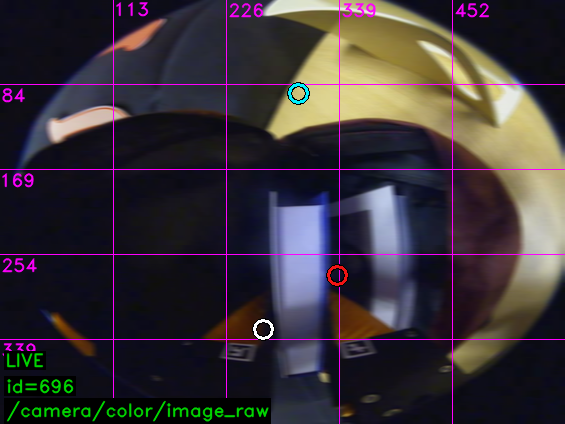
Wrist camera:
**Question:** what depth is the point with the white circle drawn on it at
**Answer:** 8.5 cm

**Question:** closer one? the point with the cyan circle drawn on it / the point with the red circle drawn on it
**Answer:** The point with the red circle drawn on it

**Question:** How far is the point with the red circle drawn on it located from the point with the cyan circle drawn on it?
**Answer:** 44.2 cm

